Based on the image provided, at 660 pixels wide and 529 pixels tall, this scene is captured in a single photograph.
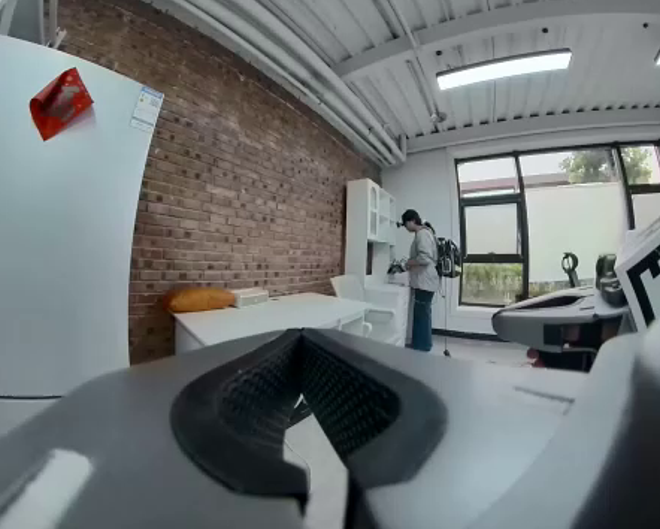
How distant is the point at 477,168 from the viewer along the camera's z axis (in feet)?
10.287

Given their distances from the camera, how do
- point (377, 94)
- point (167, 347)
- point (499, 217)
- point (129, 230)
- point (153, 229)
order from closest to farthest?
1. point (129, 230)
2. point (153, 229)
3. point (167, 347)
4. point (377, 94)
5. point (499, 217)

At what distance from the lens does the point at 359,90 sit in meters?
2.025

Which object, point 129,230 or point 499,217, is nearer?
point 129,230

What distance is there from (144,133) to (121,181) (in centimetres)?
14.7

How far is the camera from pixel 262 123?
143.3 centimetres

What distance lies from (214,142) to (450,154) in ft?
11.022

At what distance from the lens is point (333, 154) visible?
2294mm

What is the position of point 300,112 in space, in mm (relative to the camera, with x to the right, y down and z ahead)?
(-247, -1408, 1795)

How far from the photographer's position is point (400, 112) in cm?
252.6

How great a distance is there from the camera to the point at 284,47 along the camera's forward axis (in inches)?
46.36

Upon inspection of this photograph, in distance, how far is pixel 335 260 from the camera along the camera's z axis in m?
2.431

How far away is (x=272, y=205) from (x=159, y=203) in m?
0.824

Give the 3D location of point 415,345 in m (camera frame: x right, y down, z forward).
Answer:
(0.921, 0.886, 2.399)

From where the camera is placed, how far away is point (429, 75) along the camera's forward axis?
177.7 cm

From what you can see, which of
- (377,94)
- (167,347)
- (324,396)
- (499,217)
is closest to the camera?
(324,396)

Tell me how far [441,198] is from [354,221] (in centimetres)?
169.6

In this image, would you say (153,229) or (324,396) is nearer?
(324,396)

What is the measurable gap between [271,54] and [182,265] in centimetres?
157.0

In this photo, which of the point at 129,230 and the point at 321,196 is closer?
the point at 129,230

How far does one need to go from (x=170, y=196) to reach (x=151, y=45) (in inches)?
36.87

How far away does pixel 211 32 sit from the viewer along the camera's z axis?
89.6 centimetres

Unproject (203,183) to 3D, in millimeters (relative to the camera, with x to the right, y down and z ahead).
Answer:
(-738, -462, 1137)
